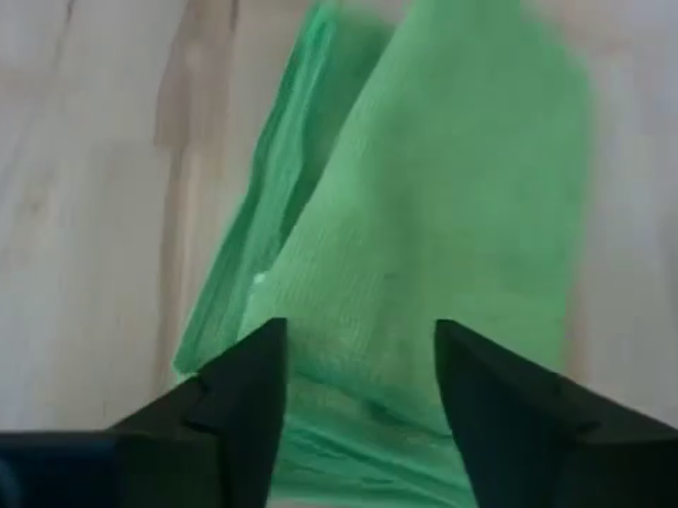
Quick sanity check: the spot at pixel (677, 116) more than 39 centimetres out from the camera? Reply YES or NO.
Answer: NO
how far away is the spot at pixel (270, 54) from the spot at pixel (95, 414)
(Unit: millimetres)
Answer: I get 131 millimetres.
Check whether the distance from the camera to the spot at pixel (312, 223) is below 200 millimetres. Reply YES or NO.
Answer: YES
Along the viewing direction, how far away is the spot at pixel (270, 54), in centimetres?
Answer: 16.5 centimetres from the camera.
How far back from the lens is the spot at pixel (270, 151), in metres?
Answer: Close to 0.149 metres.
